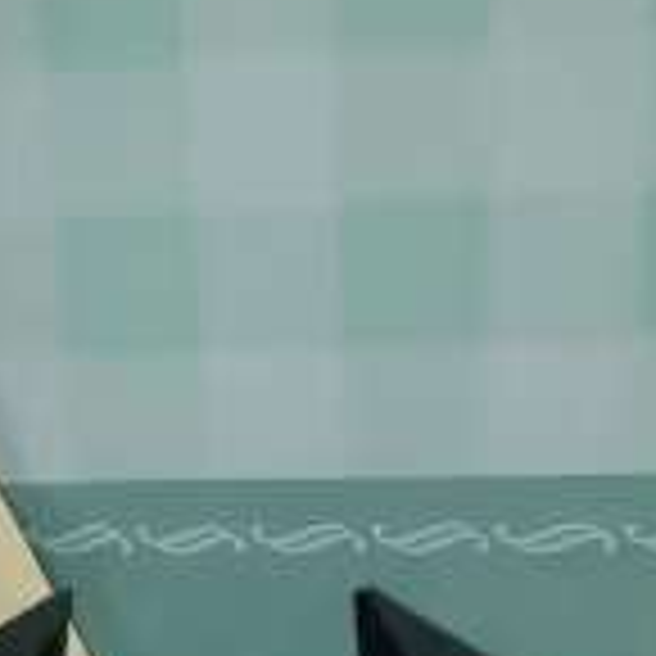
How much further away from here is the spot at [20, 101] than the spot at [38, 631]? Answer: ~12.3 centimetres.
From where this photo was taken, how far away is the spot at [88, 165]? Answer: ~28.9 centimetres.
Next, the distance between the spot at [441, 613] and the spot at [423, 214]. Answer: ~11.7 centimetres.
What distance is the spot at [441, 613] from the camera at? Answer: ~30.9 centimetres.
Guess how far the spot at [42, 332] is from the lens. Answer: ~29.8 centimetres.
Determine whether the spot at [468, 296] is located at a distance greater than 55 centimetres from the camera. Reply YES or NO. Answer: NO.
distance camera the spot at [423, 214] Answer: ~28.9 centimetres.
